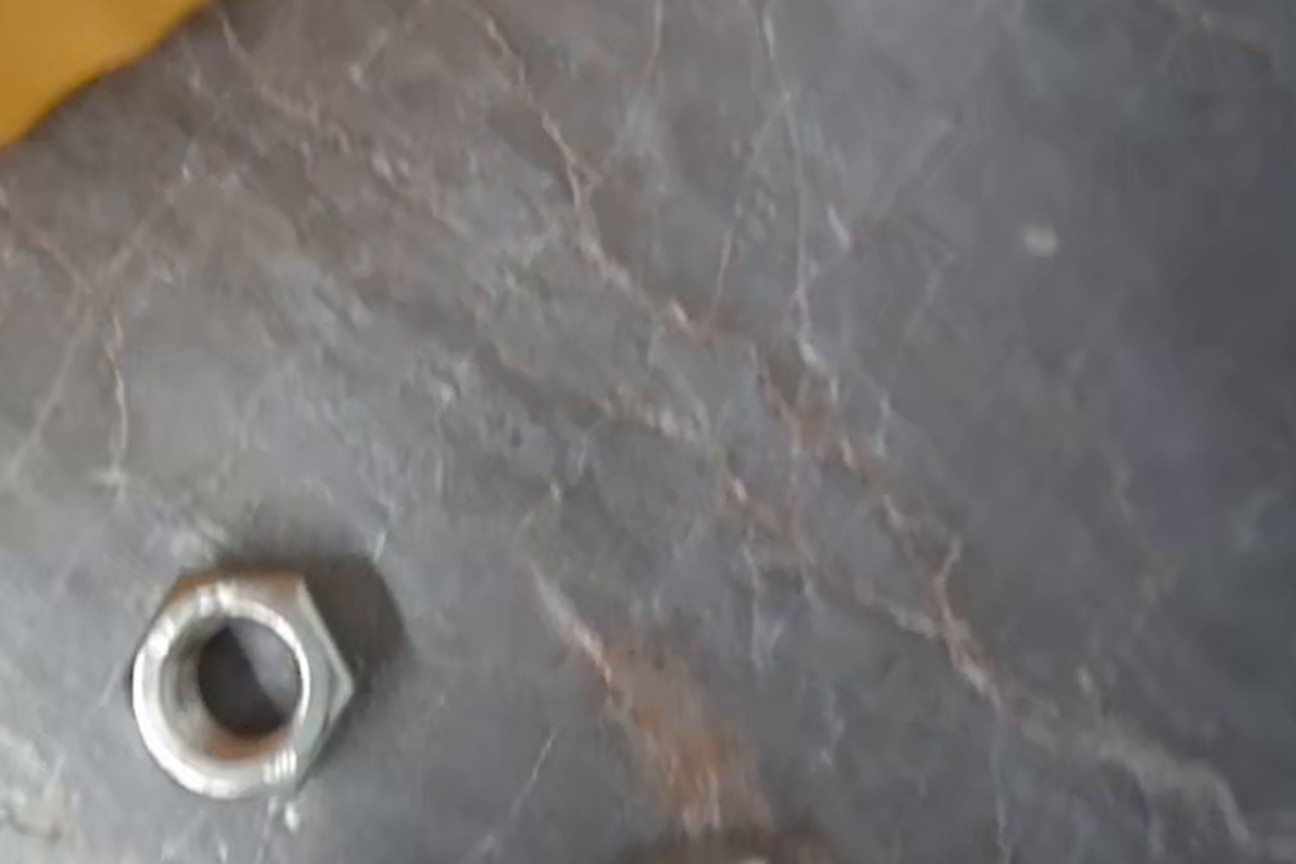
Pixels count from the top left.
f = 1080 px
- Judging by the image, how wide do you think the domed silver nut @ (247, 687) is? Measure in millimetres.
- About 23 millimetres
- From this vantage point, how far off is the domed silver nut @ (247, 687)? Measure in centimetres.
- About 12.0 centimetres
